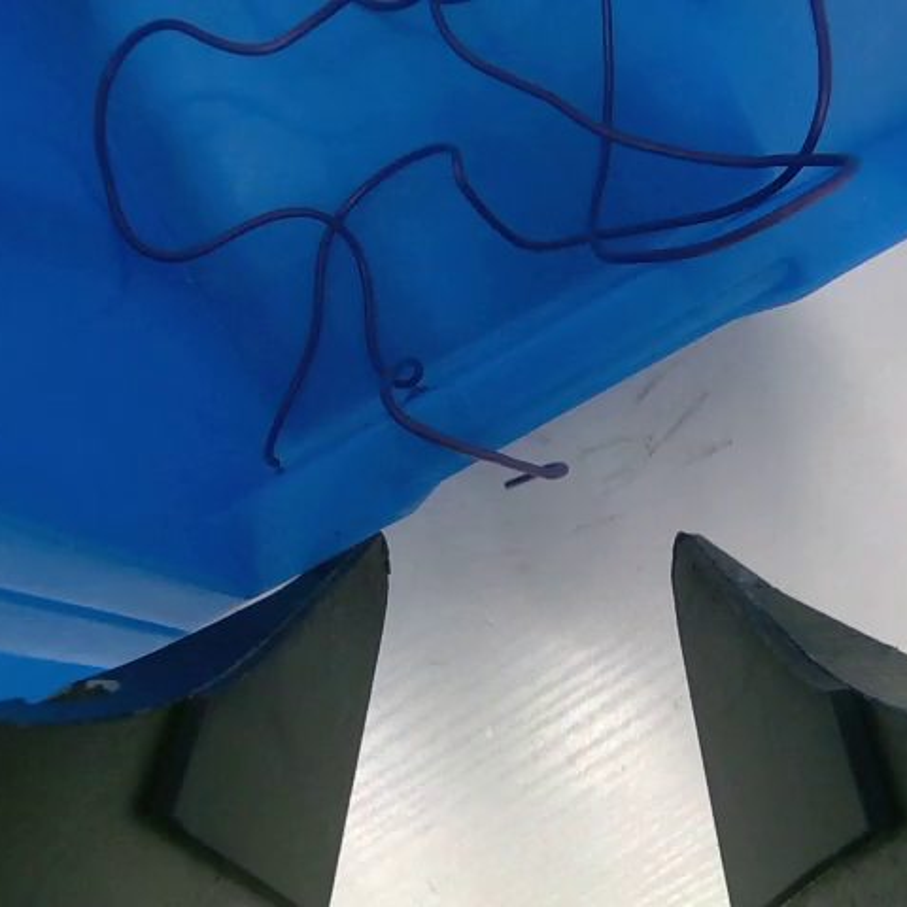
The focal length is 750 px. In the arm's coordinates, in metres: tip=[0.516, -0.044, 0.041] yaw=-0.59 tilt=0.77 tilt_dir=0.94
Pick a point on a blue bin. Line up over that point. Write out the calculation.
Blue bin: at (46, 565)
Spot straight below the gripper: (516, 528)
Offset right in the image ≈ -0.060 m
Offset up in the image ≈ 0.011 m, ignoring height (the point only appears below the landing spot because of the viewpoint)
Image right, in the arm's axes = (cos(yaw), sin(yaw)) = (cos(-0.59), sin(-0.59)) = (0.831, -0.556)
Image up, in the arm's axes = (-sin(yaw), cos(yaw)) = (0.556, 0.831)
Move = offset right · image right + offset up · image up = -0.060 · (0.831, -0.556) + 0.011 · (0.556, 0.831) = (-0.044, 0.043) m
Goal = tip + move = (0.516, -0.044) + (-0.044, 0.043) = (0.472, -0.001) m
Distance to move = √((-0.044)² + 0.043²) = 0.062 m
Already lined up (within 0.02 m)? 0.062 ≥ 0.02, so no
